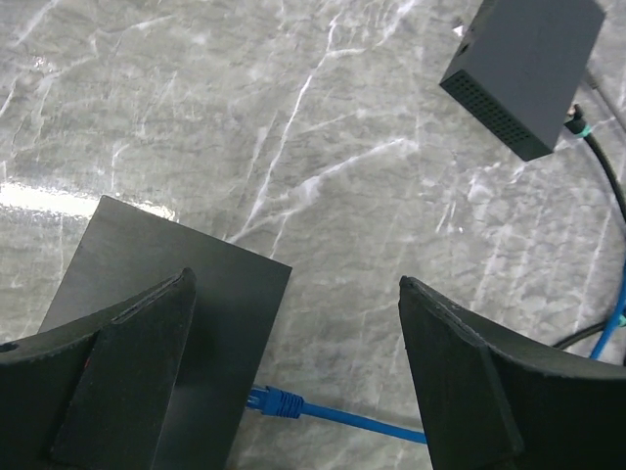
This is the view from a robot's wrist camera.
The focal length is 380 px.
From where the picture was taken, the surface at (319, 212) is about 10 inches away.
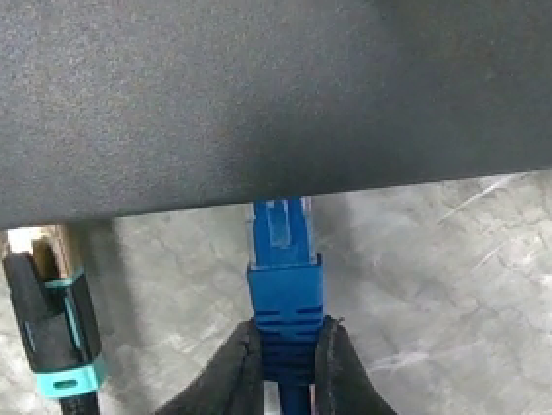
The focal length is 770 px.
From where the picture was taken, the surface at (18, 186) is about 5 inches away.
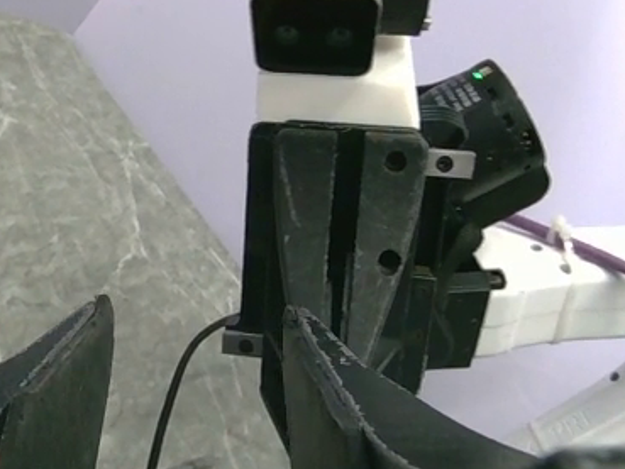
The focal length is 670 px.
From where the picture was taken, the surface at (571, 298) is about 15 inches away.
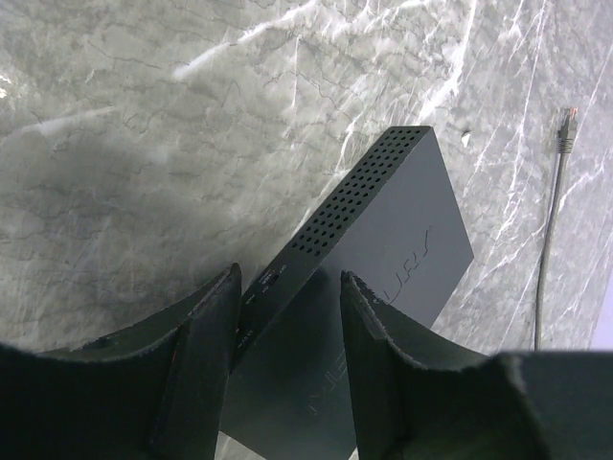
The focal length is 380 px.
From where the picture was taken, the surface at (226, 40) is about 5 inches away.
